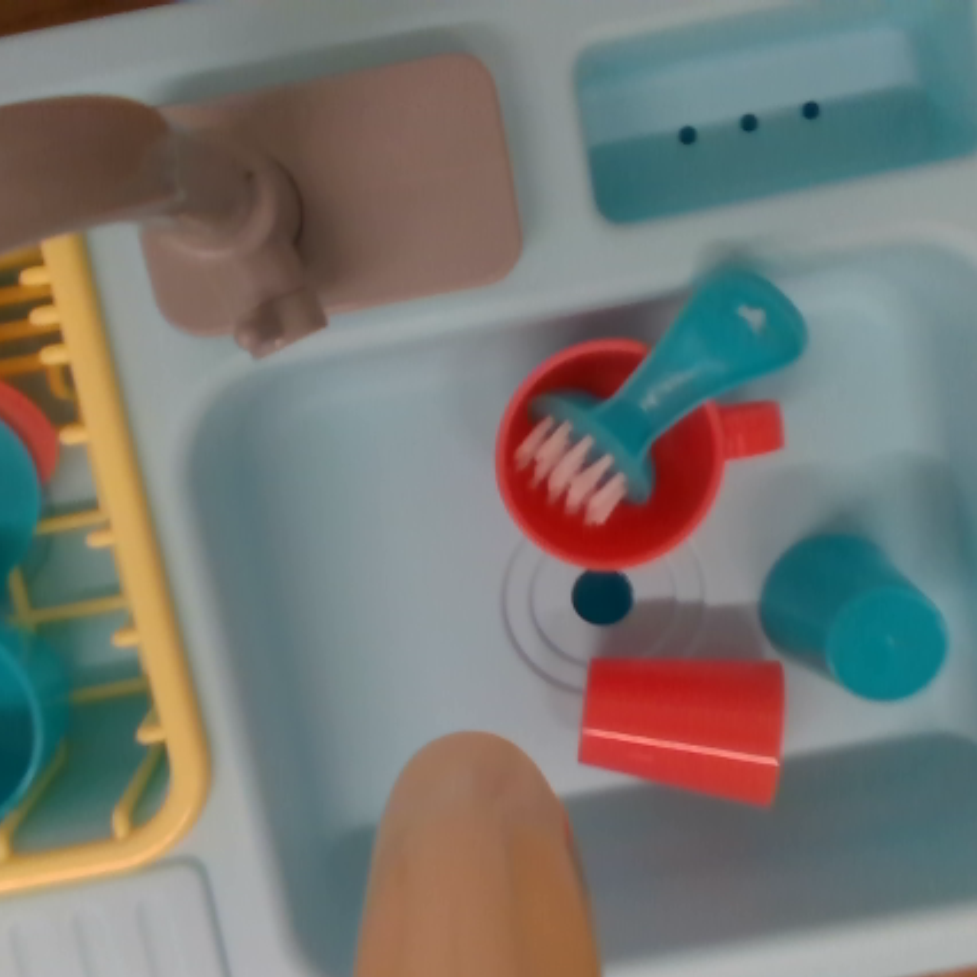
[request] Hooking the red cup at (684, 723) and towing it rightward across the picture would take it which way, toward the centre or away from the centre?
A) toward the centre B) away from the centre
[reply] B) away from the centre
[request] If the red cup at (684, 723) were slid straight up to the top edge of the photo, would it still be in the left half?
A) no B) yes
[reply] A) no
